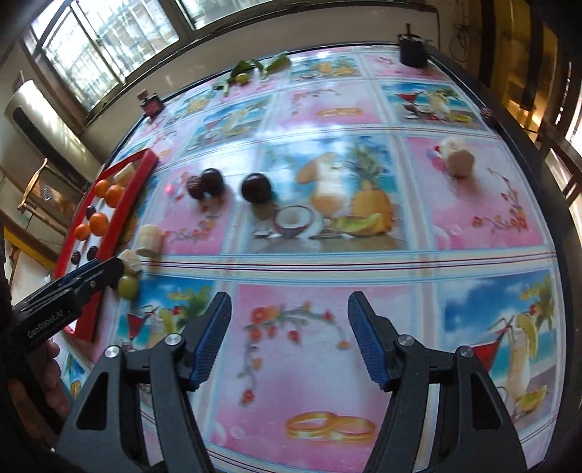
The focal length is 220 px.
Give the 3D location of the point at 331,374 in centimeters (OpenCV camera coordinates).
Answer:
(2.6, 8.1, 11.5)

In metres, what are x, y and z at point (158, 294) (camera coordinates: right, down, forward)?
(-0.121, 0.051, 0.179)

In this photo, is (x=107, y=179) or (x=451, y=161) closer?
(x=451, y=161)

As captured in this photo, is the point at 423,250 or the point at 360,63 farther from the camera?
the point at 360,63

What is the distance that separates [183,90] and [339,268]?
675 millimetres

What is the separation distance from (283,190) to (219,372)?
0.156 metres

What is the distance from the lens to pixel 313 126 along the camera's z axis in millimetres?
226

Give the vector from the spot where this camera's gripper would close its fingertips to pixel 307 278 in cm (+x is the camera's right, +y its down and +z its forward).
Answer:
(1.2, -1.1, 2.1)

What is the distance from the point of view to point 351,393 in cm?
10.6

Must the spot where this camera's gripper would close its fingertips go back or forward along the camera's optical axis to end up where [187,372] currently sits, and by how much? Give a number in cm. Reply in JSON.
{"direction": "back", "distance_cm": 6.8}

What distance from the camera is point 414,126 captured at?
0.189 m

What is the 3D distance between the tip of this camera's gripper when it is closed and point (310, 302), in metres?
0.018

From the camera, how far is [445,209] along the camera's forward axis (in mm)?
141

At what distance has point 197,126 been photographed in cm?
32.0

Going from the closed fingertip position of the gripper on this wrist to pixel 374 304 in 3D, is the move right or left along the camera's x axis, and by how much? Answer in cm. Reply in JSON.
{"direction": "right", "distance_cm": 5.3}

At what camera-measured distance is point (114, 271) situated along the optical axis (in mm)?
142

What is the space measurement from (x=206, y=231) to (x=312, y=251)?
0.332ft

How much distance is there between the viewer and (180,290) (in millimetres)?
174

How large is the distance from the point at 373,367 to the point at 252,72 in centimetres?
53.6

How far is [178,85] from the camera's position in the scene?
39.75 inches

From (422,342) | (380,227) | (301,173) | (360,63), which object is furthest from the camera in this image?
(360,63)

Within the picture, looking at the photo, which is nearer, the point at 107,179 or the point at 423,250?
the point at 423,250

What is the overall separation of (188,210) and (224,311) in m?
0.152

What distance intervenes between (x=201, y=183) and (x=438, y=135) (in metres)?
0.248

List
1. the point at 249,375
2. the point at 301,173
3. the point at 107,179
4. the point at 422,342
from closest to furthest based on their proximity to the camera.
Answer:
the point at 422,342 → the point at 249,375 → the point at 301,173 → the point at 107,179

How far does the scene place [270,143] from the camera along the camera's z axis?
23.0cm

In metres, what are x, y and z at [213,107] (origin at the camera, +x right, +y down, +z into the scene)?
(-0.138, -0.242, 0.343)
